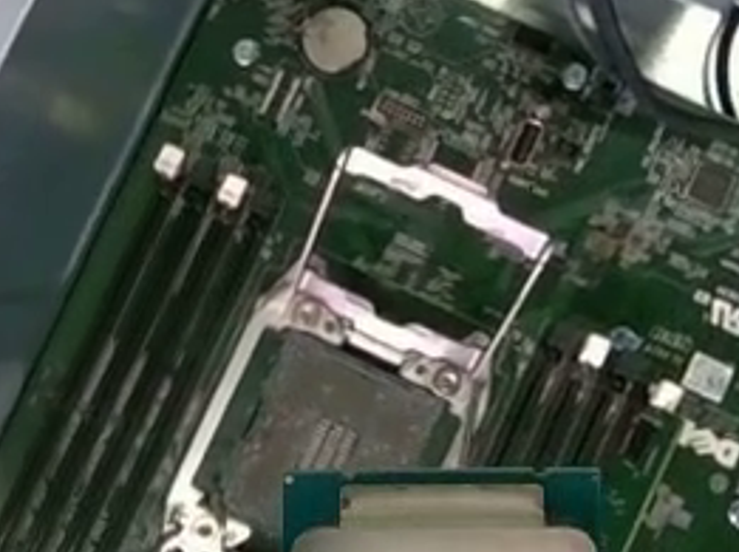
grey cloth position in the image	Grey cloth not found
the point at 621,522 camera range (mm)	335
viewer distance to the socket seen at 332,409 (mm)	340
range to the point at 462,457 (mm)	339
